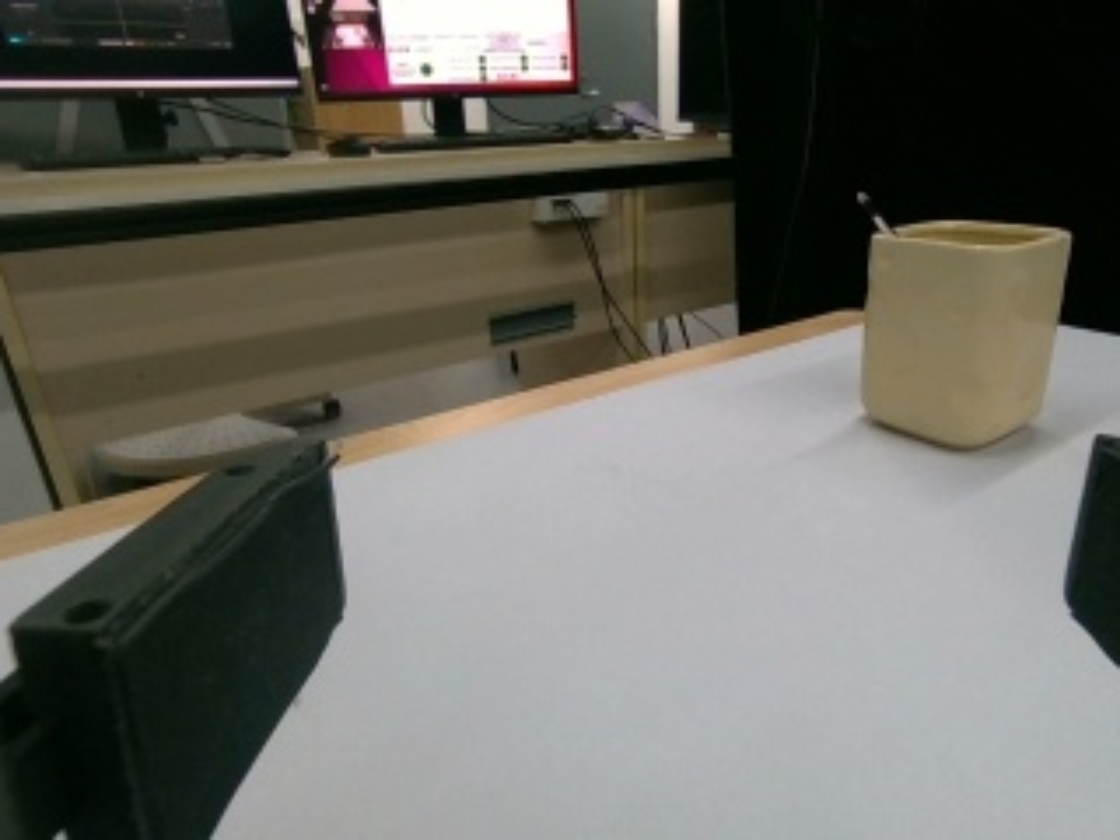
Set the gripper width for the cup: how wide is it in mm?
98
